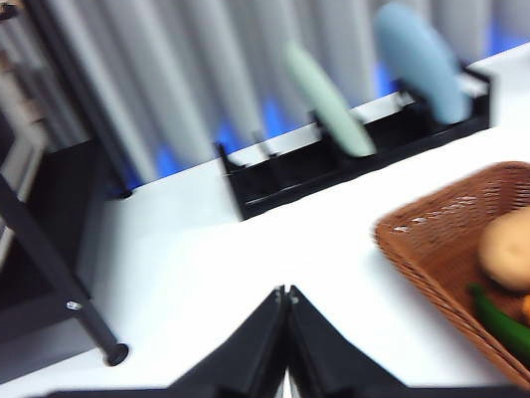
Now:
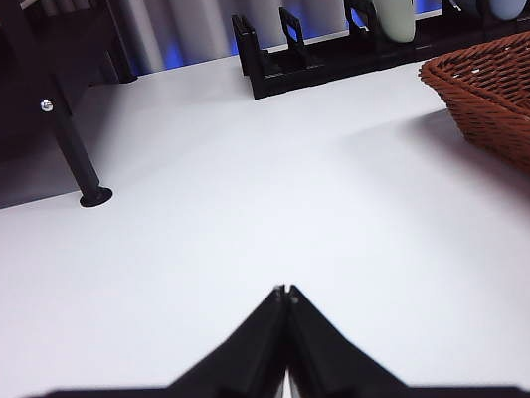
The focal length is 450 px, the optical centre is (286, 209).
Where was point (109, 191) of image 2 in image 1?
[127, 347]
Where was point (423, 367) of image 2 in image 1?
out of view
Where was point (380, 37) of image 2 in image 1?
[340, 154]
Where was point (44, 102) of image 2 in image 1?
[69, 303]
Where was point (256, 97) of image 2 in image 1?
[241, 218]
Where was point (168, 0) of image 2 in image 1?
[154, 117]
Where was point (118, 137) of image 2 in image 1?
[126, 273]
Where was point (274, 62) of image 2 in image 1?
[254, 179]
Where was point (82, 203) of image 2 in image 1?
[105, 360]
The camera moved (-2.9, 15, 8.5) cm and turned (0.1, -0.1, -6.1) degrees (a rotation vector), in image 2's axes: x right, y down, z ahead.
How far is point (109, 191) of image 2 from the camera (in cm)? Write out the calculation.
In image 1: (127, 347)
Lens distortion: small
Corrected for the turn = (127, 347) rotated by (-0.1, 0.1, 6.1) degrees = (114, 330)
Shift in y = 330 - 191 = 139 px
Pixels from centre = 330 - 209 = 121 px
Depth = (focal length * move down - pixels from centre * move ahead) / shift = (450 * 15 - 121 * 8.5) / 139 = (6750 - 1028.5) / 139 = 5721.5 / 139 = 41.2 cm
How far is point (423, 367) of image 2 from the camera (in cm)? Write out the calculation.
In image 1: out of view, so can't triangulate
Depth ~ 22.9 cm
